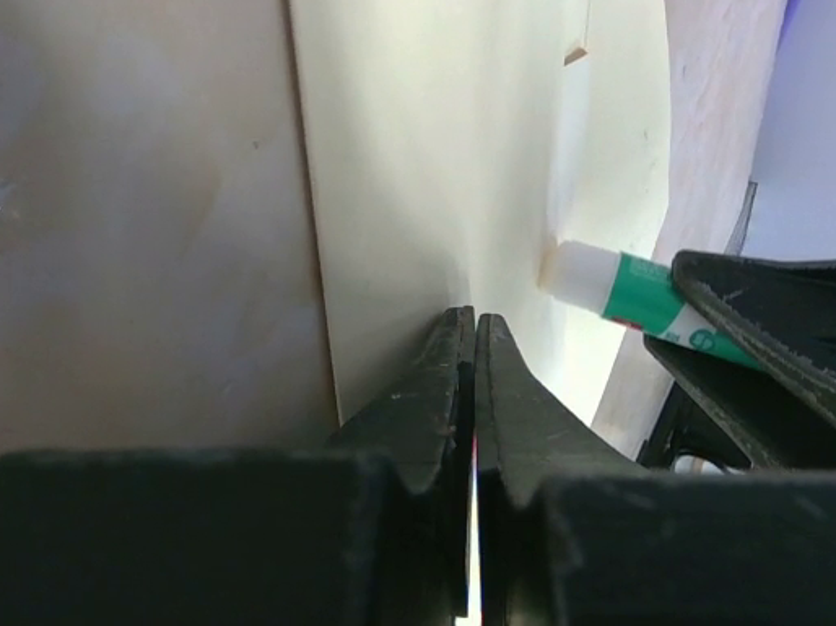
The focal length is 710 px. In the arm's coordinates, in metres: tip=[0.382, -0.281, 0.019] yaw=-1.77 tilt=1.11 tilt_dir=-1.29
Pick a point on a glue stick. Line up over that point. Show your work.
Glue stick: pixel (609, 282)
Where the gripper would land: (447, 325)
Gap right in the image ≈ 0.052 m
Gap up in the image ≈ -0.009 m, ignoring height (the point only appears above the landing spot because of the viewpoint)
Image right, in the arm's axes = (cos(yaw), sin(yaw)) = (cos(-1.77), sin(-1.77)) = (-0.198, -0.980)
Image up, in the arm's axes = (-sin(yaw), cos(yaw)) = (0.980, -0.198)
Move = gap right · image right + gap up · image up = 0.052 · (-0.198, -0.980) + (-0.009) · (0.980, -0.198) = (-0.019, -0.049) m
Target = tip + move = (0.382, -0.281) + (-0.019, -0.049) = (0.363, -0.330) m
Distance to move = √((-0.019)² + (-0.049)²) = 0.053 m
Lined up to begin with (within 0.02 m)? 0.053 ≥ 0.02, so no
